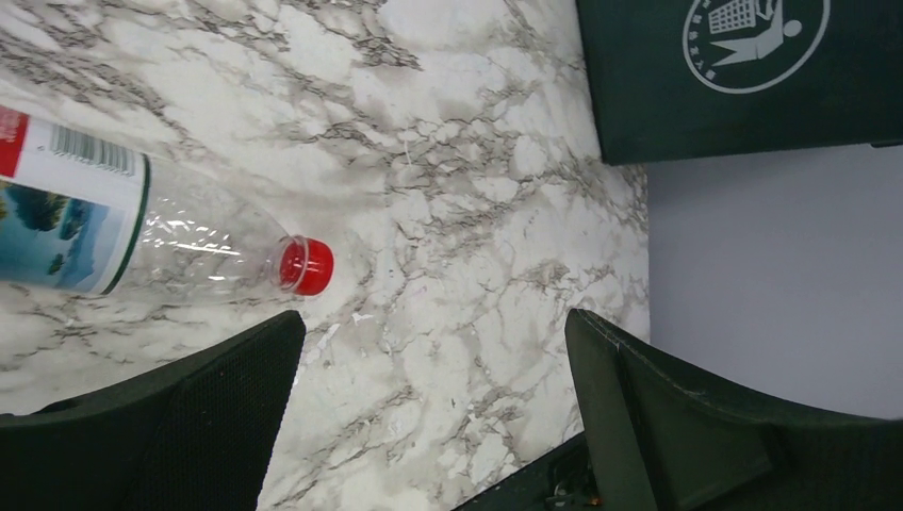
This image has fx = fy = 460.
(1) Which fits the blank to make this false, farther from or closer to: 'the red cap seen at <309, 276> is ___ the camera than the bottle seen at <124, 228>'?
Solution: closer to
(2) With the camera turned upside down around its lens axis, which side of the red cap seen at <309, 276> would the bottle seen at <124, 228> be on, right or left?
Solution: right
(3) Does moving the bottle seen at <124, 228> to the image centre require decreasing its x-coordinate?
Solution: no
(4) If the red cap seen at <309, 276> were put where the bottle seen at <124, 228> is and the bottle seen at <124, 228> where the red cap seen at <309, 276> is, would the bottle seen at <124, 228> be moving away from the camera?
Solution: yes
